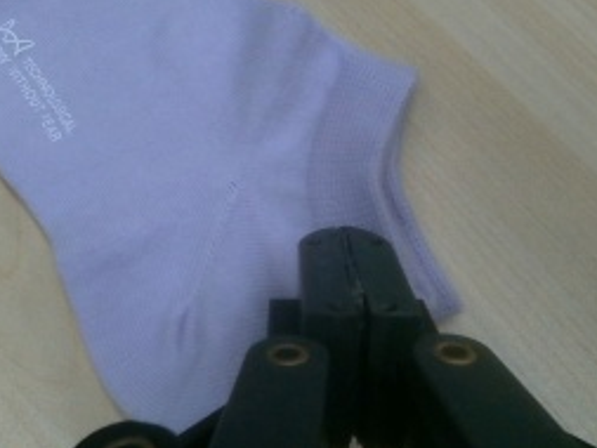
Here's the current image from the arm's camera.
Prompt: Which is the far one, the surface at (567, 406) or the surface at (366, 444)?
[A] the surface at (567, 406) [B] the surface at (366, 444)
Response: A

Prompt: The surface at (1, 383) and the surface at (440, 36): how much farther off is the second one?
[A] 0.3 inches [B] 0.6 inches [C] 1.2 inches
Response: C

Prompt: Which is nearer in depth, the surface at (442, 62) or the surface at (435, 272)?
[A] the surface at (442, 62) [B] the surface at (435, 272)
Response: B

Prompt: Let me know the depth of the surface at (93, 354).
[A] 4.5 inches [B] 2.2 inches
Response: A

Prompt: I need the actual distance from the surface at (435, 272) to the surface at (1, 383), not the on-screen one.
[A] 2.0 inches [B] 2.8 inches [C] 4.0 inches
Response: C

